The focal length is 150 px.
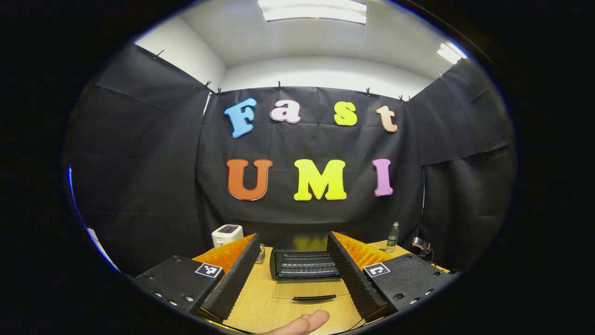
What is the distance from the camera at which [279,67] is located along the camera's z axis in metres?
1.263

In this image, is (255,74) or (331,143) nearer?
(331,143)

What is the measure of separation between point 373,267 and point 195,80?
1.353 metres

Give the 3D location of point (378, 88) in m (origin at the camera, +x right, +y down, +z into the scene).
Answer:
(0.769, -0.858, 1.016)

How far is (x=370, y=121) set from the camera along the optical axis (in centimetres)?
93.9

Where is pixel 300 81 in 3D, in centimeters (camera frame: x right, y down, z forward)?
(4.8, -87.6, 107.2)

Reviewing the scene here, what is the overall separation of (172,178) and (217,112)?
636 millimetres

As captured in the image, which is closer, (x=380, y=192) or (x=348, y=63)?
(x=380, y=192)

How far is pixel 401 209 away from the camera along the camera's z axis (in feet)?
2.617

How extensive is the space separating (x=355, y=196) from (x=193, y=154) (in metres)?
1.091

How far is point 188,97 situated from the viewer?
28.16 inches

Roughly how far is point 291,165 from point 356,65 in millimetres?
1439

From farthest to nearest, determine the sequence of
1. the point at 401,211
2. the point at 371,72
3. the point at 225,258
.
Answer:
the point at 371,72 → the point at 401,211 → the point at 225,258

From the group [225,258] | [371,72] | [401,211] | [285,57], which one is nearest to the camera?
[225,258]

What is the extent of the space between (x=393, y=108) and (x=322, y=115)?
2.057 ft

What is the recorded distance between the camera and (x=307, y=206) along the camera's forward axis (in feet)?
2.778

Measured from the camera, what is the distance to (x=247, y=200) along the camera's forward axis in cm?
86.2

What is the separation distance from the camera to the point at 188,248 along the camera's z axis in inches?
25.53

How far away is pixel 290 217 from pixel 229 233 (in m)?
0.368

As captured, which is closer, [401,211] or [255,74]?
[401,211]

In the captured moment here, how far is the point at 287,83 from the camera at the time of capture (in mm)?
1062

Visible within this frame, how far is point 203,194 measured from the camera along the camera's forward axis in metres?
0.861

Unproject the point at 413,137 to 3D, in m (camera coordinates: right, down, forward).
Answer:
(0.916, -0.294, 0.856)
